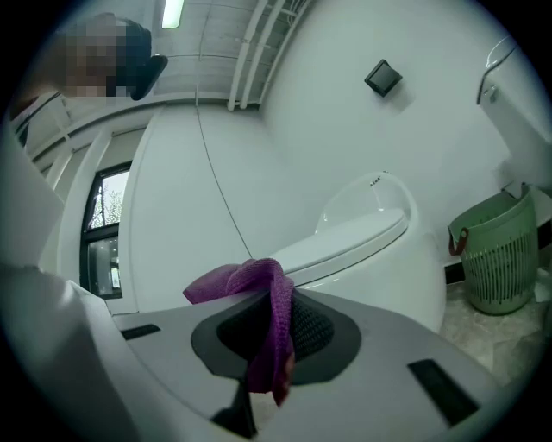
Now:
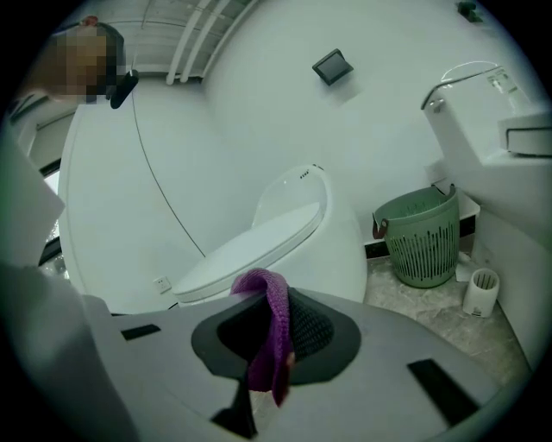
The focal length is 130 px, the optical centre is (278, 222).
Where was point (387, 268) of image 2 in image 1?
[459, 295]
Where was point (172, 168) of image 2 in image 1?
[236, 181]
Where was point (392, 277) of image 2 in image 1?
[466, 305]
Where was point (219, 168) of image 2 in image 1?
[279, 184]
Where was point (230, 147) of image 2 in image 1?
[289, 165]
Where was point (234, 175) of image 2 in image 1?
[292, 191]
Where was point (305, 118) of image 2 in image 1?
[365, 130]
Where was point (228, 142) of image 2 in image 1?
[287, 161]
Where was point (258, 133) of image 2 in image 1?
[317, 149]
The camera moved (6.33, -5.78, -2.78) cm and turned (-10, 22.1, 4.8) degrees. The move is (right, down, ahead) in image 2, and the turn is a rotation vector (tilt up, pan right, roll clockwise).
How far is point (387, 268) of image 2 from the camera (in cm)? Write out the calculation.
In image 1: (459, 295)
Lens distortion: too large to triangulate
Depth by eye ≈ 54.8 cm
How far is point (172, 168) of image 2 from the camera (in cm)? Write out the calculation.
In image 1: (236, 181)
Lens distortion: too large to triangulate
Depth by eye ≈ 82.5 cm
